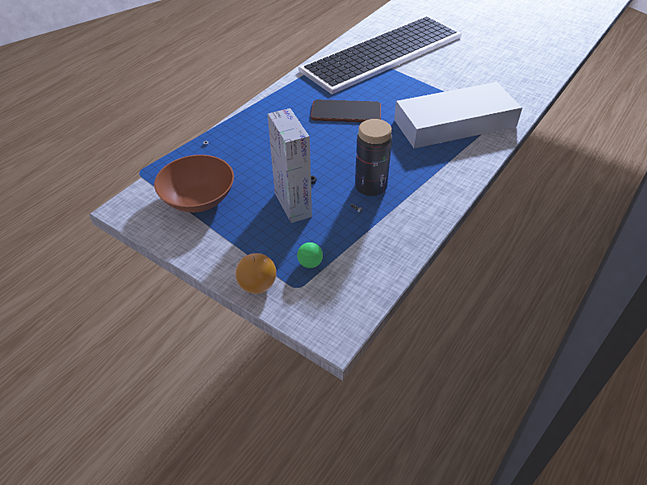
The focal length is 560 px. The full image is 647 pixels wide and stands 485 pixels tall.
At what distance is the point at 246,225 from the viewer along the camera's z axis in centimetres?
102.1

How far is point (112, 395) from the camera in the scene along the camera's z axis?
5.857ft

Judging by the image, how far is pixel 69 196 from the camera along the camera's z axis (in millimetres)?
2418

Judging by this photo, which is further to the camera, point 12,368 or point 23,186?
point 23,186

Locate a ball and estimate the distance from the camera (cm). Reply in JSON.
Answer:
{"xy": [310, 255], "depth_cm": 92.0}

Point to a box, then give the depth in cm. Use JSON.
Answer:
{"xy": [456, 114], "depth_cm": 116.5}

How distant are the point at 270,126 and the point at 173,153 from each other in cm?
30.6

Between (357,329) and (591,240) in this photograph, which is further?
(591,240)

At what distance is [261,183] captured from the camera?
3.598ft

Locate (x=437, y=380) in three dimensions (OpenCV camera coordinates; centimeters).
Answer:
(36.5, 44.3, 181.4)

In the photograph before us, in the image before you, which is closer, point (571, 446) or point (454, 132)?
point (454, 132)

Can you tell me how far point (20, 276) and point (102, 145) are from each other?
2.626 feet

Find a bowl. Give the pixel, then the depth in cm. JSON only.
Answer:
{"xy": [194, 183], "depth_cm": 109.1}

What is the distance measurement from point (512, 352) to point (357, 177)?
44.02 inches

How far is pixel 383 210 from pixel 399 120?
0.863 ft

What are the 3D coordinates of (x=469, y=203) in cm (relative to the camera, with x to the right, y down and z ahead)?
(27.3, -7.3, 105.7)

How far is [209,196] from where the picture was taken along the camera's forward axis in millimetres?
1068

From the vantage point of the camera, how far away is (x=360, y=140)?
3.251 feet

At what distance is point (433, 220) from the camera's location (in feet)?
3.37

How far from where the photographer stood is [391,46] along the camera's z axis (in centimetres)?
142.3
